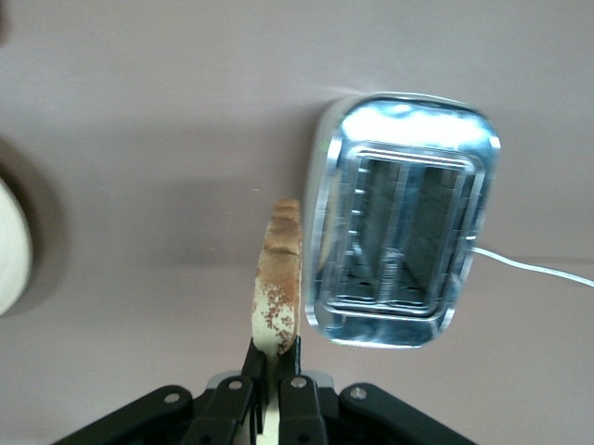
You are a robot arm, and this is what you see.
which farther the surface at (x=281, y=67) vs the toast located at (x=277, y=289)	the surface at (x=281, y=67)
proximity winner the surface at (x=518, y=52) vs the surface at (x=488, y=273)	the surface at (x=518, y=52)
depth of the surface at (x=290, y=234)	6.8 in
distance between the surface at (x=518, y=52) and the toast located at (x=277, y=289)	19.2 in
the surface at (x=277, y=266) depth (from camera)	5.9 in
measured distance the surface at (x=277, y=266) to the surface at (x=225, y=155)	14.3 in
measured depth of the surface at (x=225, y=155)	19.0 in
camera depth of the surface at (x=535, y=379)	24.1 in
